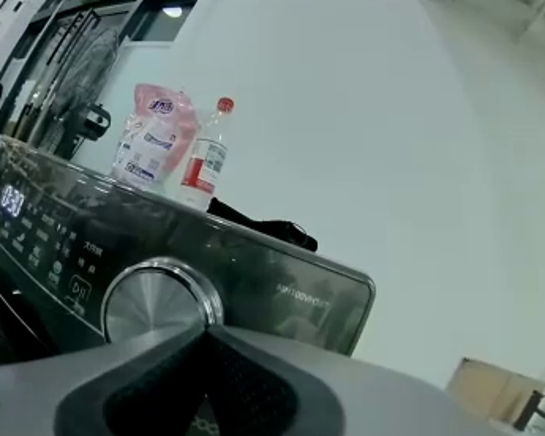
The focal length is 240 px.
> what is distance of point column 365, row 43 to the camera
The depth is 37.5 in.
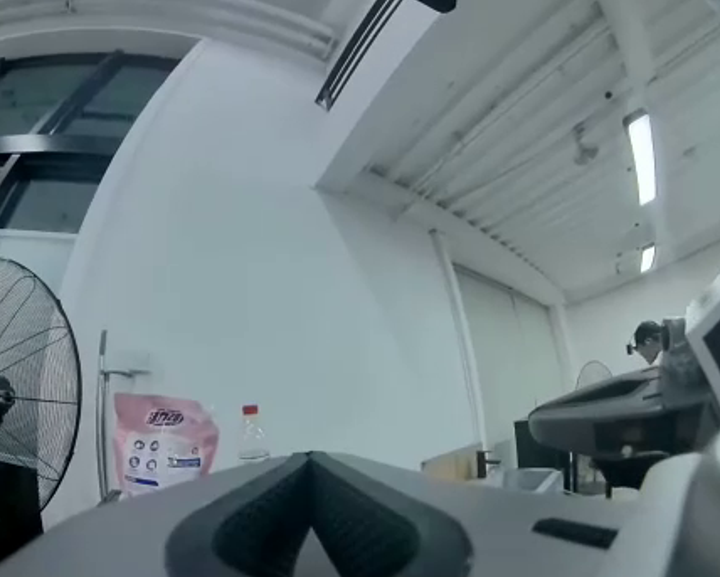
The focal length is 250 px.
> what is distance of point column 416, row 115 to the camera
The depth is 59.2 in.
